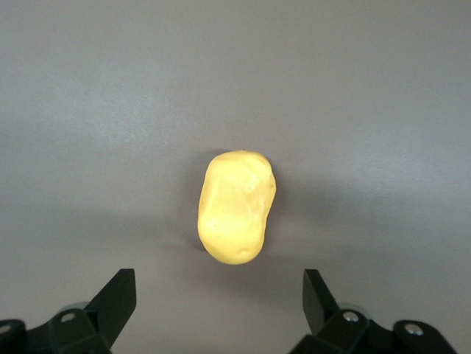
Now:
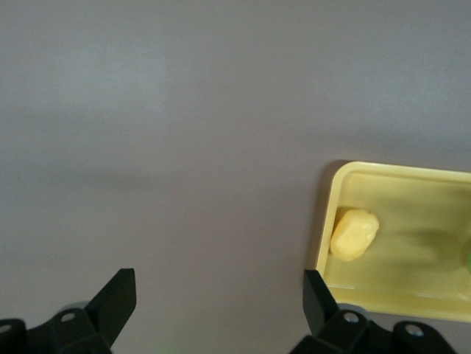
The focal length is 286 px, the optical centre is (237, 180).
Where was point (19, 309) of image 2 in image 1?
out of view
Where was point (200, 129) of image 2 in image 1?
[334, 220]
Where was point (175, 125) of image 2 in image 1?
[290, 208]
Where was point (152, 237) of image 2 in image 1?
out of view
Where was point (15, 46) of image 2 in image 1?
[11, 19]
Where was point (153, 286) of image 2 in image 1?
out of view
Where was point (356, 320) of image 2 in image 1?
on the gripper
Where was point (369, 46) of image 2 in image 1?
out of view
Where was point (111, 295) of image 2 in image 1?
on the gripper
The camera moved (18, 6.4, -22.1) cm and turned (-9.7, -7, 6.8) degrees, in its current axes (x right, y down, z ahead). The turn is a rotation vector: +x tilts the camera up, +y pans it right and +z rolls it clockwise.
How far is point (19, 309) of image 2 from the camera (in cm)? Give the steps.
Same point in image 1: out of view, so can't triangulate
Depth by eye ≈ 58.2 cm
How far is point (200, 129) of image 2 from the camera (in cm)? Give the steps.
Same point in image 1: (334, 220)
Lens distortion: small
With the camera's turn undone = (334, 220) rotated by (9.7, 7, -6.8) degrees = (376, 158)
Parallax in x = 376 − 200 = 176 px
Pixels from centre = 376 − 237 = 139 px
Depth = (focal length × move right − pixels from centre × move ahead) / parallax = (286 × 18 − 139 × (-22.1)) / 176 = (5148 − (-3071.9)) / 176 = 8219.9 / 176 = 46.7 cm
